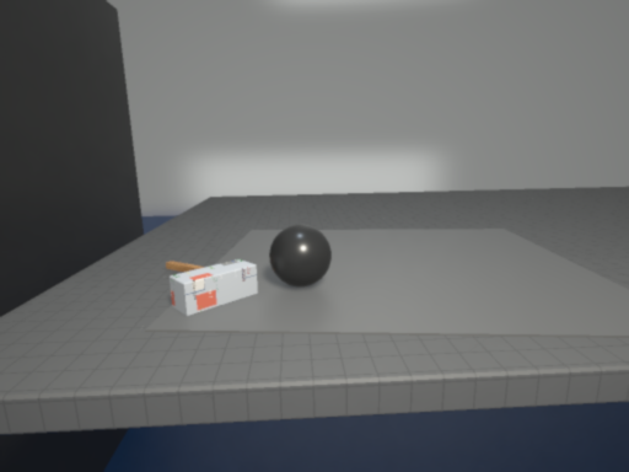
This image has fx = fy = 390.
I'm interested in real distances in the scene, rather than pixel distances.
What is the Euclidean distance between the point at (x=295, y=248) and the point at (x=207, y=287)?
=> 9 centimetres
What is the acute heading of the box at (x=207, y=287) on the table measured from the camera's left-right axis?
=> 44 deg
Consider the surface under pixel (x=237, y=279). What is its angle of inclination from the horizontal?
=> 90 deg
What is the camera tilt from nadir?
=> 77 deg
